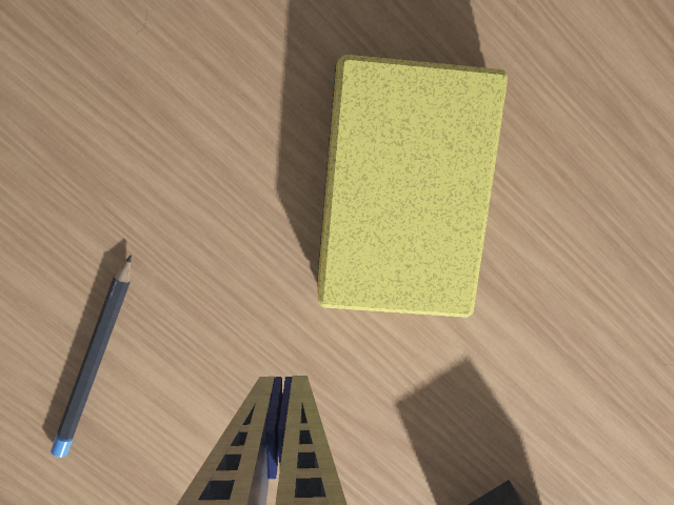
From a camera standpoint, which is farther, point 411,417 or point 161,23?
point 411,417

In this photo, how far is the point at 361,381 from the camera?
11.47 inches

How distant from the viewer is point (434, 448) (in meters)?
0.302

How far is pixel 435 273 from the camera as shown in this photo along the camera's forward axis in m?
0.252

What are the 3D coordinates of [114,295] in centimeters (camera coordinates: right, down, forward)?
(-9.4, 1.8, 26.9)

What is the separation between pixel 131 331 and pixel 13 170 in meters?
0.083

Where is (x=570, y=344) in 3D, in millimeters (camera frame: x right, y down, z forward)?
(107, 42, 292)

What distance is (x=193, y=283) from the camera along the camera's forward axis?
0.276m

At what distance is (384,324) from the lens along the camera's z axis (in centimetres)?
28.5

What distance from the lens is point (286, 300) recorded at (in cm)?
28.0

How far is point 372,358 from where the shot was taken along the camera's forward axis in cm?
28.9

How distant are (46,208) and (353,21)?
0.148 meters

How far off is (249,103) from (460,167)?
0.294ft

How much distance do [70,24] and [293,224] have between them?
118mm

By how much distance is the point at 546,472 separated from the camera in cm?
30.8

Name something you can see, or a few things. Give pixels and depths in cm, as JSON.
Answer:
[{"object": "pencil", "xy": [92, 360], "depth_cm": 27.5}, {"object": "sponge", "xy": [408, 184], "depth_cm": 24.3}]

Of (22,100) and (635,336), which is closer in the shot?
(22,100)

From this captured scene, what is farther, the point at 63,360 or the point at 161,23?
the point at 63,360
